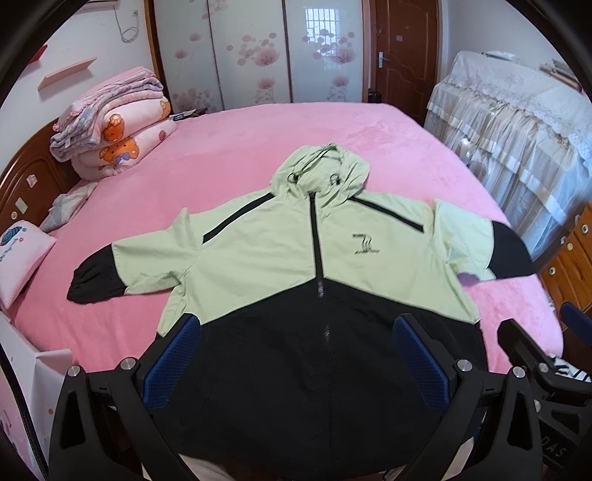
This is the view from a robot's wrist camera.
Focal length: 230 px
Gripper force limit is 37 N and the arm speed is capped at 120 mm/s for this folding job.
Which of the point at (x=166, y=125) and the point at (x=290, y=322) is at the greater distance from the camera?
The point at (x=166, y=125)

Work out how far the point at (x=166, y=125) is from the pink bed at (x=259, y=148).
About 88 cm

Work out whether the jacket at (x=318, y=281) or the pink bed at (x=259, y=148) is the more distant one.
The pink bed

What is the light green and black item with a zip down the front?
A hooded jacket

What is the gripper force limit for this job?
The gripper force limit is 37 N.

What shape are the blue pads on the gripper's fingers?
Roughly rectangular

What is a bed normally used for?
It is used for sleeping or resting on.

